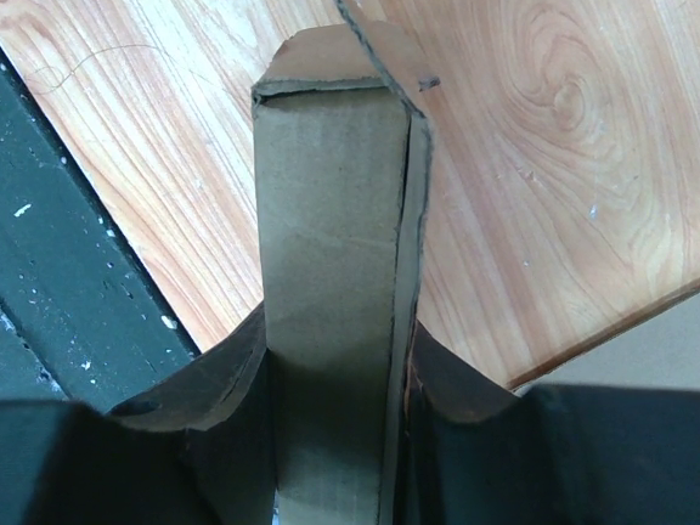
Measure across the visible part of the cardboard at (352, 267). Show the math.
Actual size: about 2.7 cm
Opposite edges: (261, 260), (419, 273)
Size in the image = sqrt((419 - 261)^2 + (273 - 260)^2) = 159 px
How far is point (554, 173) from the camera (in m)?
0.179
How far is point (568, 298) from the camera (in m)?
0.194
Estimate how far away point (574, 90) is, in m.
0.170
